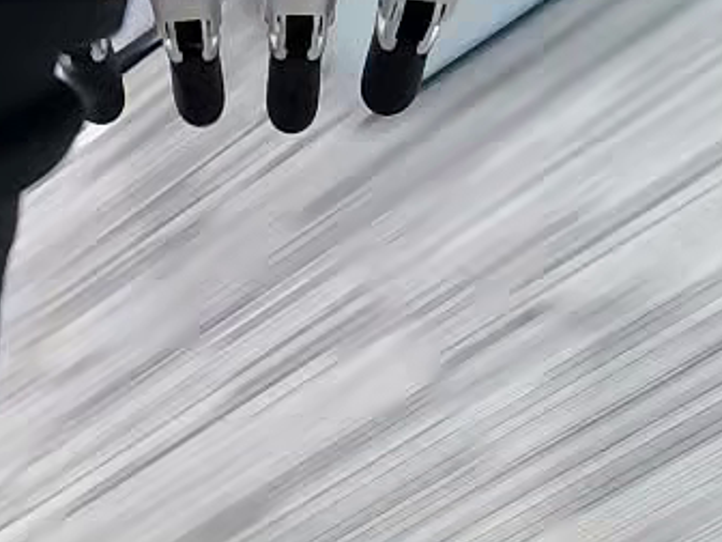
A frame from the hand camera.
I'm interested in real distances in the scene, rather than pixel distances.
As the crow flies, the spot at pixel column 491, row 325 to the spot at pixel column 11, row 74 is 69.4 cm.
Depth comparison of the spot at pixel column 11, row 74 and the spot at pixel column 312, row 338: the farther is the spot at pixel column 312, row 338.
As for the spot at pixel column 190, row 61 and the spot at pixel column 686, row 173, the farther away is the spot at pixel column 686, row 173.
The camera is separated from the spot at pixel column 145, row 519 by 76.7 cm.
